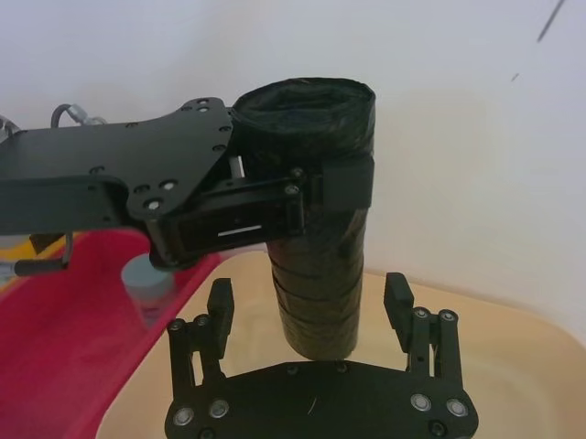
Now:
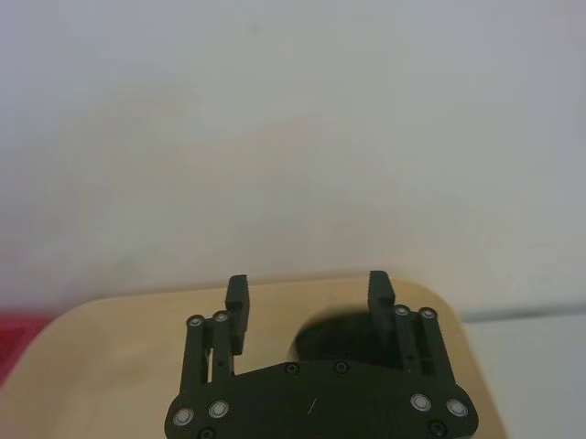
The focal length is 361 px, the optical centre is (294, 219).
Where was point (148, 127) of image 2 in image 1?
[386, 127]
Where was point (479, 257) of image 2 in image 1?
out of view
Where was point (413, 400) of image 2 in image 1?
on the gripper
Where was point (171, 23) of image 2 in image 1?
[453, 56]
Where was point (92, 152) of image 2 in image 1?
hidden
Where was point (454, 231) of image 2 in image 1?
out of view
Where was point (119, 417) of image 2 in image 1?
[256, 352]
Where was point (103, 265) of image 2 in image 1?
hidden
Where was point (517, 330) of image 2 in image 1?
out of view
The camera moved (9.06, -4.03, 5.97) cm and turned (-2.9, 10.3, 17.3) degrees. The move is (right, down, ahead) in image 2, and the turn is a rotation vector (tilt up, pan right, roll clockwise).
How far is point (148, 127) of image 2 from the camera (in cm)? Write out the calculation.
Same point in image 1: (386, 127)
Lens distortion: small
Corrected for the turn = (386, 127) rotated by (2.9, -10.3, -17.3) degrees = (287, 96)
Disparity in x = 287 - 148 = 139 px
Pixels from centre = 287 - 294 = -7 px
Depth = (focal length × move right - pixels from centre × move ahead) / disparity = (361 × 9.06 - (-7) × 5.97) / 139 = (3270.66 - (-41.79)) / 139 = 3312.45 / 139 = 23.8 cm
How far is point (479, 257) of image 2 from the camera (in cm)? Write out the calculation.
Same point in image 1: out of view, so can't triangulate
Depth ≈ 30.1 cm
